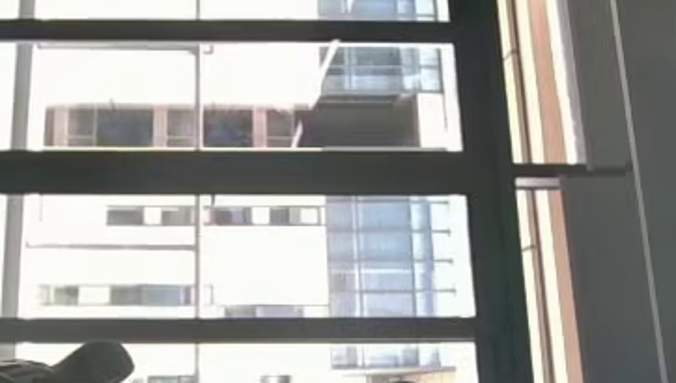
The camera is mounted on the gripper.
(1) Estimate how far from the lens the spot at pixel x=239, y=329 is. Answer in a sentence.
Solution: The distance between the lens and the spot at pixel x=239, y=329 is 276.0 cm.
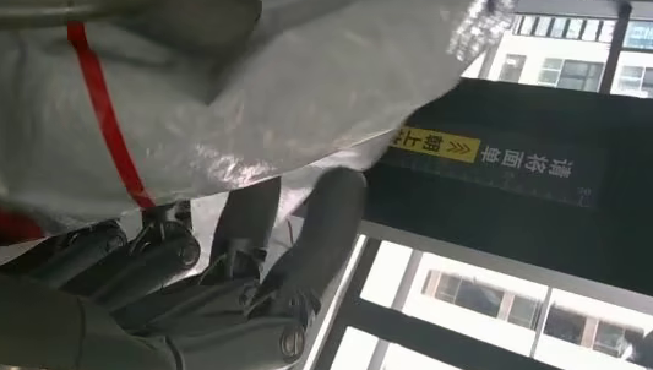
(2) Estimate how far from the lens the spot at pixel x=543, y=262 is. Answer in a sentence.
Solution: The distance between the lens and the spot at pixel x=543, y=262 is 35.6 cm.
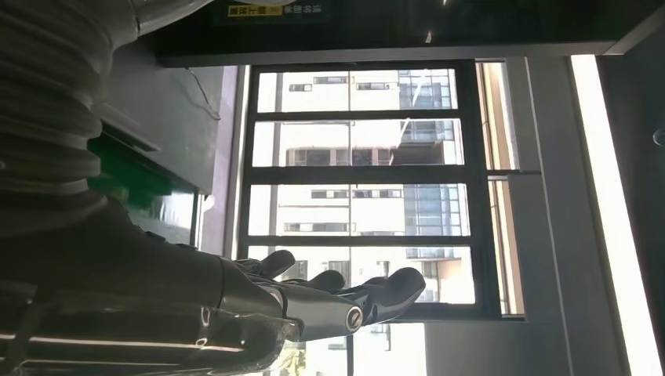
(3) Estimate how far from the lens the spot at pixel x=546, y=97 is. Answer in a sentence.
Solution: The distance between the lens and the spot at pixel x=546, y=97 is 257.4 cm.
